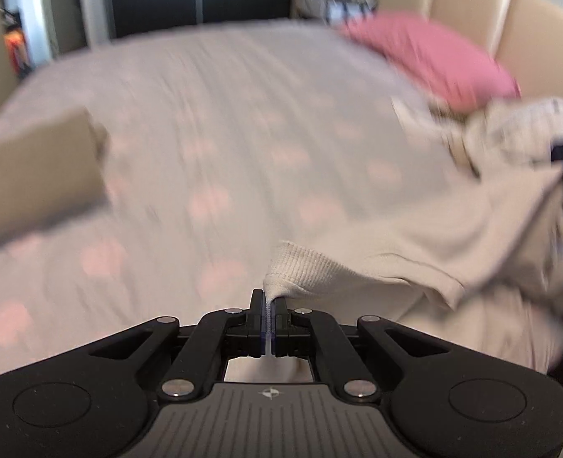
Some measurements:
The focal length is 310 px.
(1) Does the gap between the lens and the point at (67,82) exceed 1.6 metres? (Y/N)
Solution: N
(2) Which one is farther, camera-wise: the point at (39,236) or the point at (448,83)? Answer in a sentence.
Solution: In this photo, of the point at (39,236) and the point at (448,83), the more distant one is the point at (448,83).
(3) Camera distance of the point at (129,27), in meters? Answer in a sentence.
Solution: The camera sees the point at (129,27) at a depth of 1.713 metres.
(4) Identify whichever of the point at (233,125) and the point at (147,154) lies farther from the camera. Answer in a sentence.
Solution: As for the point at (233,125) and the point at (147,154), the farther away is the point at (233,125).
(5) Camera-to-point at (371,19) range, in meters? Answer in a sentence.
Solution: Along the camera's viewing axis, the point at (371,19) is 1.071 metres out.
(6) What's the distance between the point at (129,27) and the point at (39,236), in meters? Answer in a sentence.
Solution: The real-world distance between the point at (129,27) and the point at (39,236) is approximately 2.124 metres.
